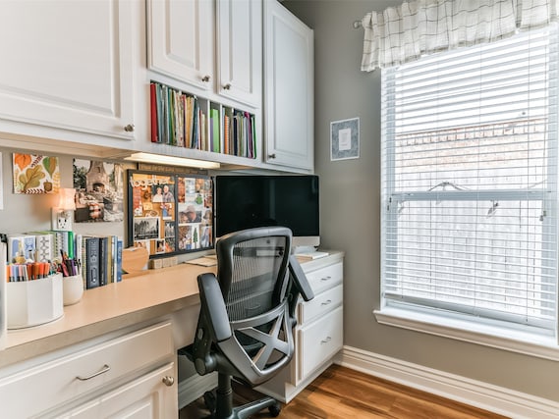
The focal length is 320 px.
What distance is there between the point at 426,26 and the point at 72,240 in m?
2.22

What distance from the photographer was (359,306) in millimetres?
2319

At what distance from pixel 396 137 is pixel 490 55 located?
0.66m

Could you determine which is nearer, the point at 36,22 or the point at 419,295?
the point at 36,22

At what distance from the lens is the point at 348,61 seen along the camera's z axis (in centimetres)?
232

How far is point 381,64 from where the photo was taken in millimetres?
2091

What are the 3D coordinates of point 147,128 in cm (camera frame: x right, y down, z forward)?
(-56, -35, 137)

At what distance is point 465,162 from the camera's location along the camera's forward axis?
1.95 metres

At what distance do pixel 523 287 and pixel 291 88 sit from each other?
1815mm

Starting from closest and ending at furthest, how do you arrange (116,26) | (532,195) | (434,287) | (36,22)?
(36,22), (116,26), (532,195), (434,287)

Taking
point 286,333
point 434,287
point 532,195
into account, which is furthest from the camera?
point 434,287

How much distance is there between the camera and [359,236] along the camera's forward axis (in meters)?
2.31

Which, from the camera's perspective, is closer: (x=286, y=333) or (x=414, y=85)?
(x=286, y=333)

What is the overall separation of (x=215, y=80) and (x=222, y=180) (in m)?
0.62

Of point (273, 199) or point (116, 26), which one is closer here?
point (116, 26)

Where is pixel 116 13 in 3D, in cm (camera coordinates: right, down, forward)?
(-63, -76, 124)

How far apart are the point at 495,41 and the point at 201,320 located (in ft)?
6.72

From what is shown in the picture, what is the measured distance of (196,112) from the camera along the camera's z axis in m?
1.57

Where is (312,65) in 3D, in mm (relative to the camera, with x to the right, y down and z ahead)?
(250, -1087, 2432)

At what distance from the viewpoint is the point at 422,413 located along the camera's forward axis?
181cm

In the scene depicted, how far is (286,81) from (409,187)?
1070 millimetres

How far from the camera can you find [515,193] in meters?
1.80

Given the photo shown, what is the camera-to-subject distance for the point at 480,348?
6.20ft
